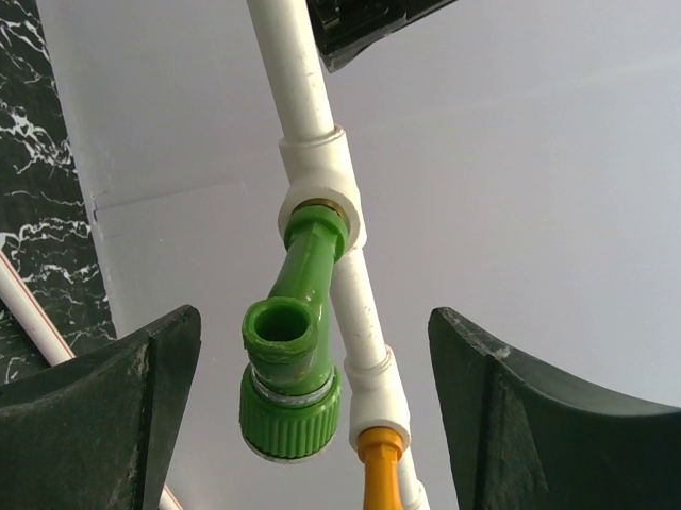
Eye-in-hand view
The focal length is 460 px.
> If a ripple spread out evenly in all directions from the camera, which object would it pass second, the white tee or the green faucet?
the white tee
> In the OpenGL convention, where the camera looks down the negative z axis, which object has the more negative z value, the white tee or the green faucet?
the white tee
